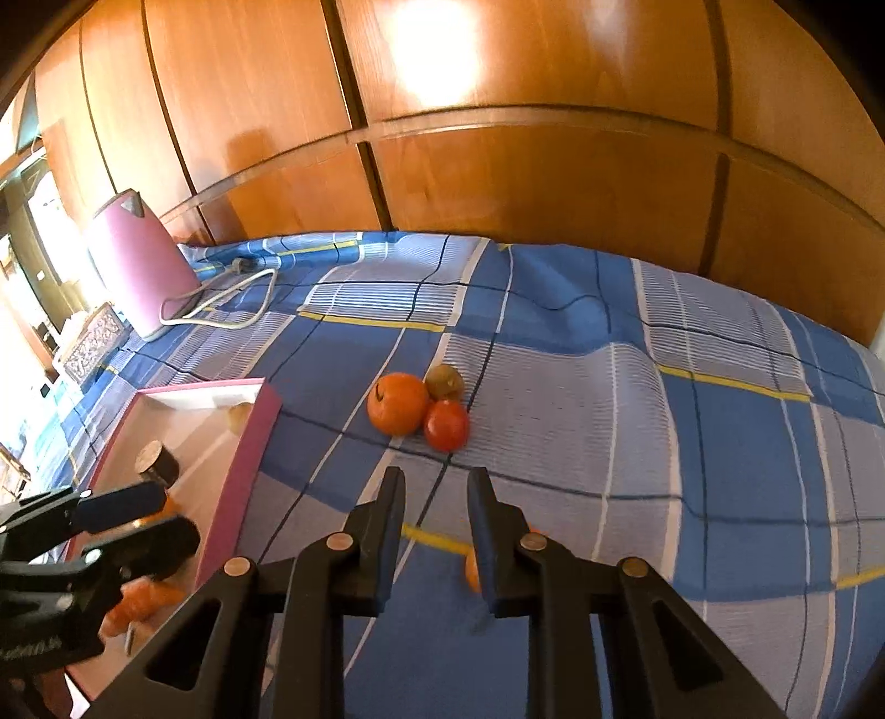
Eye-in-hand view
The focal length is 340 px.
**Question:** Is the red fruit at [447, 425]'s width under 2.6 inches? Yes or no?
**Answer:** Yes.

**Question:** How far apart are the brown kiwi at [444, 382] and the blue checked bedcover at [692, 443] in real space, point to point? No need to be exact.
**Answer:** 7 inches.

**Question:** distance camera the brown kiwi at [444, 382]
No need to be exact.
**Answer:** 8 inches.

